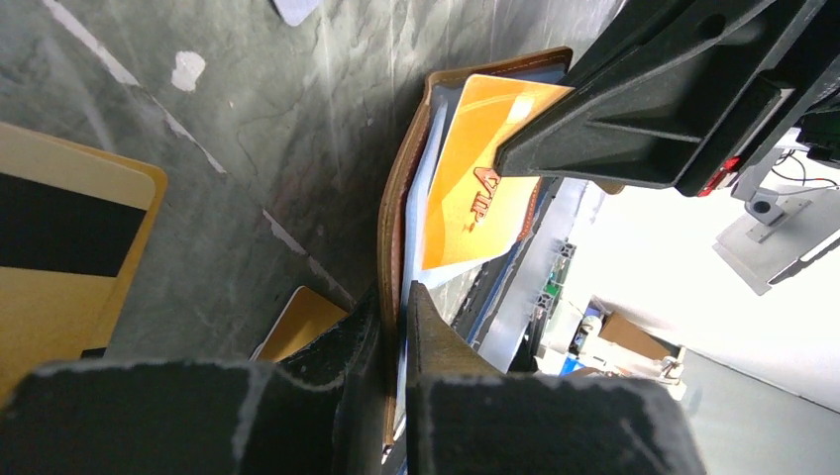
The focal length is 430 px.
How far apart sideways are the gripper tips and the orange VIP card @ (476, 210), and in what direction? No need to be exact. It's 30 mm right.
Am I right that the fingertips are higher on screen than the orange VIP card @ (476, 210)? No.
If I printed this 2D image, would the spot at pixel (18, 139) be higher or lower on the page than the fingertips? The spot at pixel (18, 139) is higher in the 2D image.
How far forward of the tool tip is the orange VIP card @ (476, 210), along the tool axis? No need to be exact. 40 mm or so.
